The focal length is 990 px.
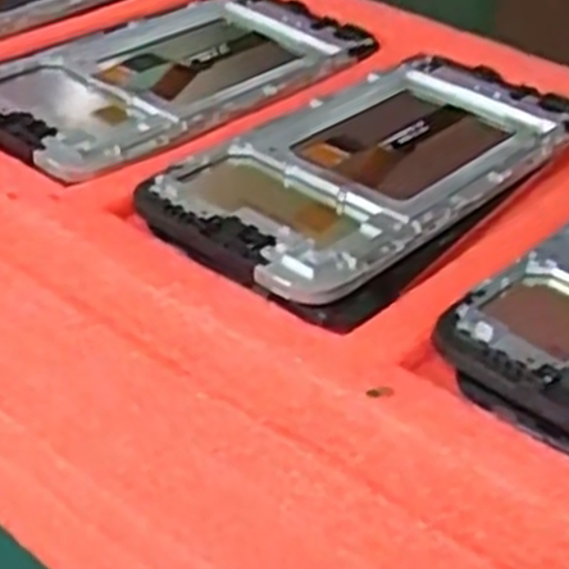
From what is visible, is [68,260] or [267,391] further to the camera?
[68,260]

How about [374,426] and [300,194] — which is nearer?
[374,426]

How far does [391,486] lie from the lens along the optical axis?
0.225 m

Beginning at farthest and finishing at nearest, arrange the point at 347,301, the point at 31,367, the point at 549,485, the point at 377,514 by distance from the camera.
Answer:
the point at 31,367 > the point at 347,301 > the point at 377,514 > the point at 549,485

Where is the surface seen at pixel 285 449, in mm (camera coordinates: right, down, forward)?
(0, 41, 245)

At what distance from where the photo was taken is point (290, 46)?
387 mm

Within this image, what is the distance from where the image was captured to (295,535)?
26.0cm

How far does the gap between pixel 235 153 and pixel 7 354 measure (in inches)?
4.11

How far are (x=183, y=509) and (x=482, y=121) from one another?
16.6 centimetres

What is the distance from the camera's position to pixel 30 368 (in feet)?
1.071

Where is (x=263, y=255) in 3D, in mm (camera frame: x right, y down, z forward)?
(-6, -8, 262)

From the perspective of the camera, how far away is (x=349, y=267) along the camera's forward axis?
0.857 ft

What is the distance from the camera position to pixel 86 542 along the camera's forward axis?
35.3cm

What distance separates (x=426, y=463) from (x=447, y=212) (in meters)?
0.098

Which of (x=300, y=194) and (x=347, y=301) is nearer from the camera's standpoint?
(x=347, y=301)

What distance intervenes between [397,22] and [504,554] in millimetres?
254

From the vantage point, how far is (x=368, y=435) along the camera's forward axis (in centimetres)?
22.1

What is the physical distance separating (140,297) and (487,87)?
17.0cm

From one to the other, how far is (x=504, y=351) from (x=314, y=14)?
22.0cm

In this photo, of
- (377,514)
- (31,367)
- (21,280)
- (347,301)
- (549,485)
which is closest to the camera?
(549,485)

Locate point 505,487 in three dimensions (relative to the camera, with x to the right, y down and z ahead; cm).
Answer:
(4.5, 4.1, 20.2)

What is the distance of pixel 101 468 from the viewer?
32.5 centimetres

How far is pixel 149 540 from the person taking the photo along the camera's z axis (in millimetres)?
322
